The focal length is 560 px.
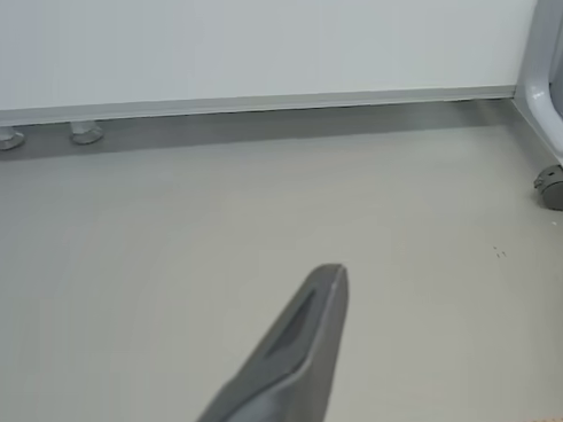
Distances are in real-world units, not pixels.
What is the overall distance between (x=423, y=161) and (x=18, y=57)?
1.546ft

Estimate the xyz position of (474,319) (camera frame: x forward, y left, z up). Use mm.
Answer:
(560, -199, -114)

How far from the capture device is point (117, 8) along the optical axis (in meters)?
0.660

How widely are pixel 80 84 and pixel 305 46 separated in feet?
0.826

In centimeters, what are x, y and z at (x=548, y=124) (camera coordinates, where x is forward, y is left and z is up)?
(70.1, -35.2, 12.1)

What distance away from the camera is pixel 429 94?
30.13 inches

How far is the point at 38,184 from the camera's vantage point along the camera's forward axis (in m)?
0.752

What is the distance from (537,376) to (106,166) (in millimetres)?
568

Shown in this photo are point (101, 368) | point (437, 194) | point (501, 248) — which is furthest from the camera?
point (437, 194)

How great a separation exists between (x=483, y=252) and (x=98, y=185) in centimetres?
46.3

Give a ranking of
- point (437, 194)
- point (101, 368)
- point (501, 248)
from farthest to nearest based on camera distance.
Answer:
1. point (437, 194)
2. point (501, 248)
3. point (101, 368)

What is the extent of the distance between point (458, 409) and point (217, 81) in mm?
471

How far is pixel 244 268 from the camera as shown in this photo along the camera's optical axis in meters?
0.635

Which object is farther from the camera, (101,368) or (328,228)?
(328,228)

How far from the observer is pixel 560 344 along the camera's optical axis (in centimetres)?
52.7

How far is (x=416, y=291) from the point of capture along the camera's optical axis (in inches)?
23.38

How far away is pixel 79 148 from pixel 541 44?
0.615 meters

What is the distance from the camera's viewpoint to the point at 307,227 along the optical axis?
0.676 m

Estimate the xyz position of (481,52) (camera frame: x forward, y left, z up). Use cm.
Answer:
(73.1, -26.4, 21.7)

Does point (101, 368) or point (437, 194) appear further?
point (437, 194)

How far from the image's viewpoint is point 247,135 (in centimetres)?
81.4

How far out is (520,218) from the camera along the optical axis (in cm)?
66.9
